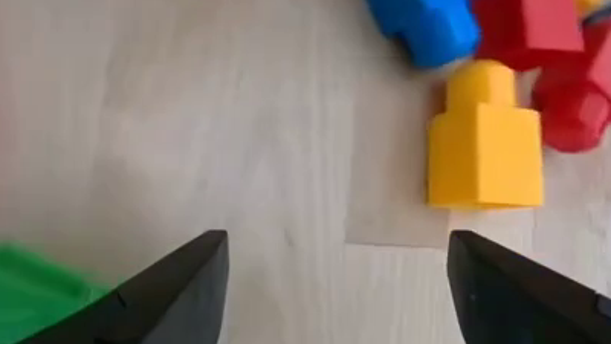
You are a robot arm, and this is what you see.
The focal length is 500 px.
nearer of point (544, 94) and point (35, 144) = Point (35, 144)
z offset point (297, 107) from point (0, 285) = 3 in
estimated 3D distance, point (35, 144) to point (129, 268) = 2 in
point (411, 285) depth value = 8 in
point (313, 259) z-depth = 7 in
